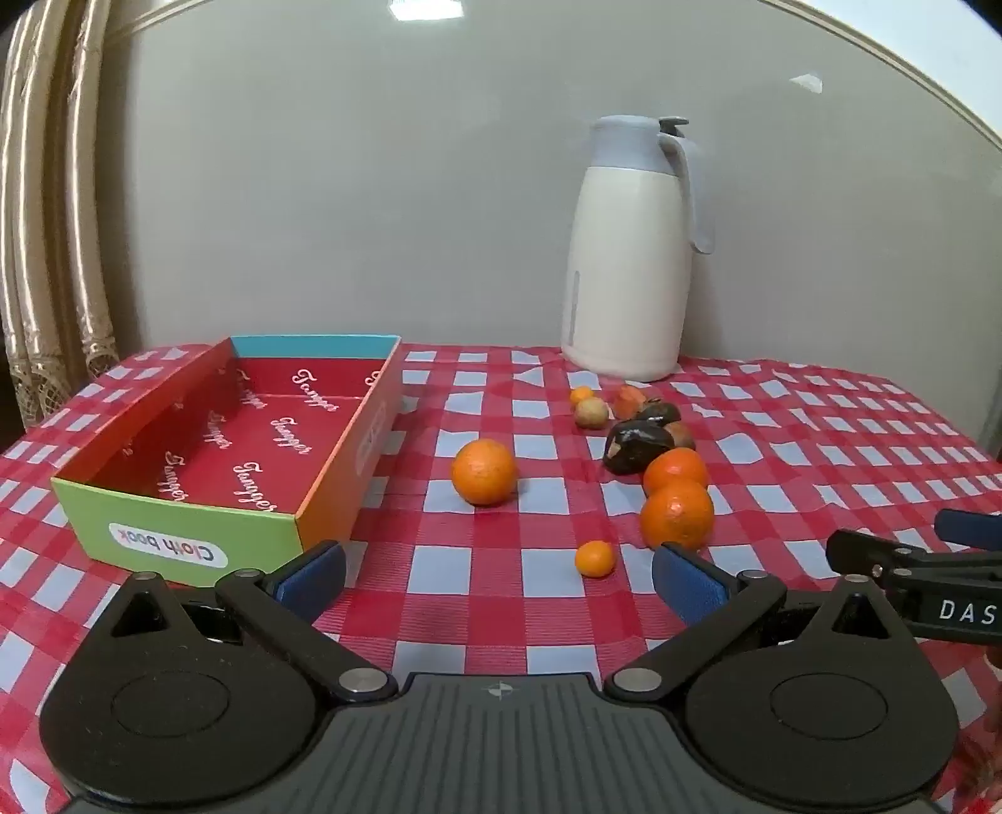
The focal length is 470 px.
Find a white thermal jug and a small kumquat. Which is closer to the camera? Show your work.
White thermal jug: pixel (629, 250), depth ≈ 40.0 cm
Small kumquat: pixel (594, 559), depth ≈ 22.3 cm
Comparison: 22.3 < 40.0
Closer to the camera: small kumquat
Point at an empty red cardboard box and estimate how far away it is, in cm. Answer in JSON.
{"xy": [188, 451], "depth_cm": 30.3}
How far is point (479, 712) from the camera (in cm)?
5.3
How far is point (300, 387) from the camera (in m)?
0.39
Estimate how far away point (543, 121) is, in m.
0.46
